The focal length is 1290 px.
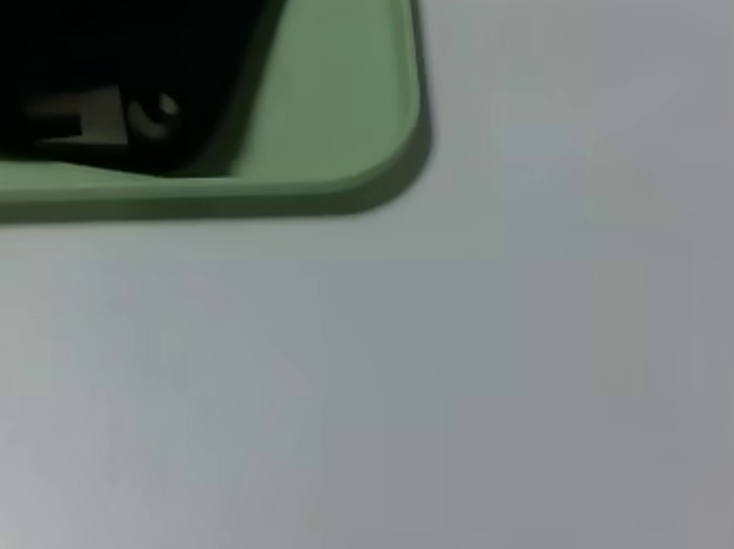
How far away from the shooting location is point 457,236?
38.7 cm

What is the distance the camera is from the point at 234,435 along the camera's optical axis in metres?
0.353

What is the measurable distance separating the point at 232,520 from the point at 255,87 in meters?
0.138

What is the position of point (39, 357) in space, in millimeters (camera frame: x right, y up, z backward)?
(-92, -23, -360)

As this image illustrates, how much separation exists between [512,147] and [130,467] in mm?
153

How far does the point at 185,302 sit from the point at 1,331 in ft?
0.171

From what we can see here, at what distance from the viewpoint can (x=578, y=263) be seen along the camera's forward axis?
0.386m

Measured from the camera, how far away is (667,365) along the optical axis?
14.65 inches

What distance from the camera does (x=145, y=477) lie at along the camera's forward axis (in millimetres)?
346

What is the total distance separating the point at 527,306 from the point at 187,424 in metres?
0.104

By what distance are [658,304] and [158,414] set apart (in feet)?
0.485

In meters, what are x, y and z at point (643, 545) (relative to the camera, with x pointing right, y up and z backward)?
(0.072, -0.071, -0.347)

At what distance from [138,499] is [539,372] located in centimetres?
11.7

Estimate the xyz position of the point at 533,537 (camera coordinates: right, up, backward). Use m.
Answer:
(0.044, -0.069, -0.346)

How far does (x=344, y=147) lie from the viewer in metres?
0.395

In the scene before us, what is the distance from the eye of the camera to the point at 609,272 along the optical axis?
38.5 cm

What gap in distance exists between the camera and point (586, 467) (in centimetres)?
35.6

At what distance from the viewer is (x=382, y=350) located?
36.8 centimetres
